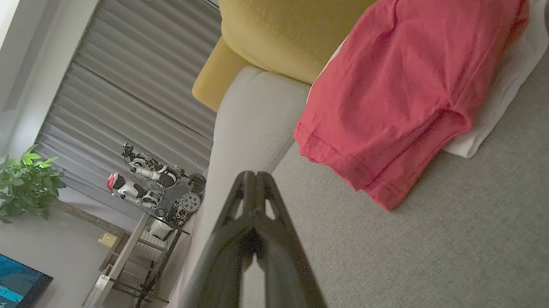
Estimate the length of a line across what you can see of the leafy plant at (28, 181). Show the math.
Actual span ≈ 71.9 cm
Opposite edges: (6, 223), (41, 158)
Span in pixels = √((41 − 6)² + (223 − 158)²) = 74 px
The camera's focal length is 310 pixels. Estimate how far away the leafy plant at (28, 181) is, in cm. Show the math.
Depth = focal length × actual span / span in pixels = 310 × 71.9 / 74 = 301.2 cm
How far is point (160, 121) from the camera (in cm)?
381.1
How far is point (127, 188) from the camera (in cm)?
373.6
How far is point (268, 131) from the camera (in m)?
0.774
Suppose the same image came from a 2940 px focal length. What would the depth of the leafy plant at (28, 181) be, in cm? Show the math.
Depth = focal length × actual span / span in pixels = 2940 × 71.9 / 74 = 2856.6 cm
